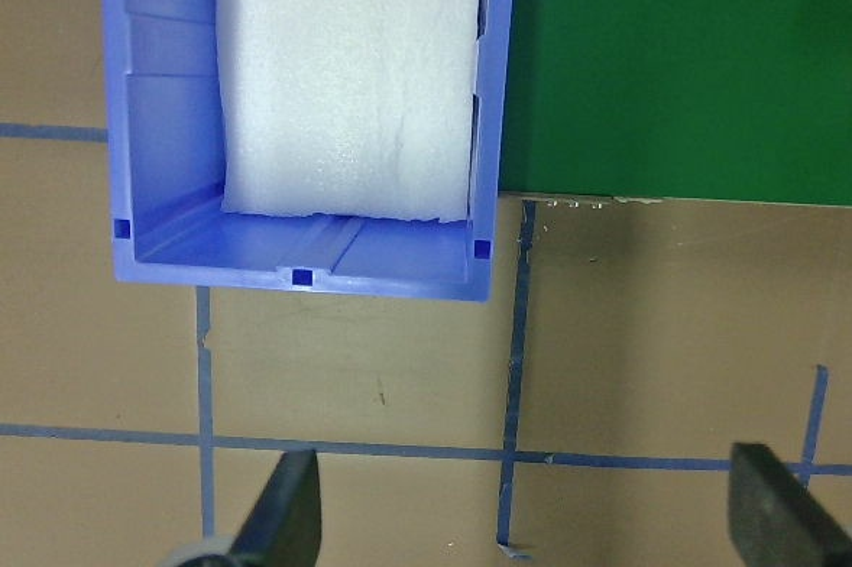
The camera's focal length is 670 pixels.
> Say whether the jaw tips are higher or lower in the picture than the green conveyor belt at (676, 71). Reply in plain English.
In the picture, the jaw tips appear lower than the green conveyor belt at (676, 71).
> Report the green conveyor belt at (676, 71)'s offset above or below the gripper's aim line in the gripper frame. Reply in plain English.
In the wrist view, the vertical jog that puts the tool tip in line with the green conveyor belt at (676, 71) is 12.0 cm up.
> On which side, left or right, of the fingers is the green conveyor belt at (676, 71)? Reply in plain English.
To line up with the green conveyor belt at (676, 71), the gripper must shift right.
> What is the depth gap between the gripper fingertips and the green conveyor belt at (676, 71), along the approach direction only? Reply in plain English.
To be level with the green conveyor belt at (676, 71), the gripper must still advance 25.8 cm.
